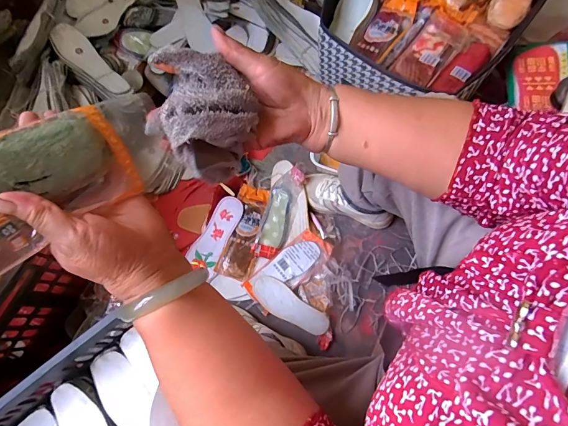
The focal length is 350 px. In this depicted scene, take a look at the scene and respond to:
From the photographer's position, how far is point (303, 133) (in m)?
0.346

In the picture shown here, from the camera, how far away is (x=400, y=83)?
1.988 ft

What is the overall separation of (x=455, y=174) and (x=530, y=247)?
99 mm

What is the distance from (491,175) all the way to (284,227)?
0.542 meters

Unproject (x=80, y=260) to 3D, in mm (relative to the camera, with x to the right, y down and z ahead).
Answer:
(-142, 33, 242)

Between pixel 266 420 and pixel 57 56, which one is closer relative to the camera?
pixel 266 420

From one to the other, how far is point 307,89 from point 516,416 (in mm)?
282

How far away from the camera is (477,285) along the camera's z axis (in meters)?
0.272

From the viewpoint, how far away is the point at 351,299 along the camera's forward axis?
78.9 cm

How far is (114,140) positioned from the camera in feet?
0.918

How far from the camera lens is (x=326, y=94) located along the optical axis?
338mm

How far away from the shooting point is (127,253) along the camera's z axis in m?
0.255

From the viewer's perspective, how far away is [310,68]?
2.714 feet

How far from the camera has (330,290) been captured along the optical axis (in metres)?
0.790

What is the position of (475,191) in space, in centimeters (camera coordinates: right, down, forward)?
(17.9, -2.0, 33.2)

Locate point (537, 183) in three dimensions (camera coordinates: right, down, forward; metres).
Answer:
(0.204, -0.023, 0.287)

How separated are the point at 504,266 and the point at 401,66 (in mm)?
516

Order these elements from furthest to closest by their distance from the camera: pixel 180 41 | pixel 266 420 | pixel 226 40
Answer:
1. pixel 180 41
2. pixel 226 40
3. pixel 266 420

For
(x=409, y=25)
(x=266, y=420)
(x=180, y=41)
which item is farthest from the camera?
(x=180, y=41)

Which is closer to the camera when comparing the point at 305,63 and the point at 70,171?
the point at 70,171

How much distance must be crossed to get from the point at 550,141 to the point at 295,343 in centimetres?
59.9

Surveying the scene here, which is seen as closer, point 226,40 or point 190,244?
point 226,40

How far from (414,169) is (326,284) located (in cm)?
49.9
